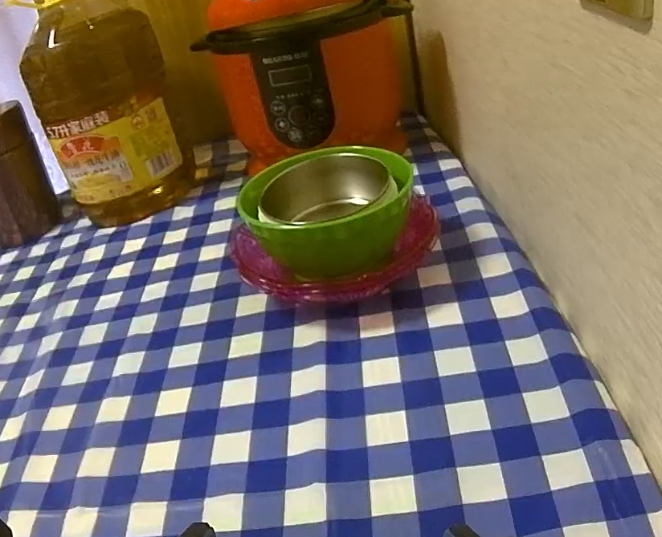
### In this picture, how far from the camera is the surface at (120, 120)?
67.9 centimeters

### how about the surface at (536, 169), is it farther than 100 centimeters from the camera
no

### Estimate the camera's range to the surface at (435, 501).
33.9 centimeters

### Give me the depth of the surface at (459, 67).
65.2 centimeters

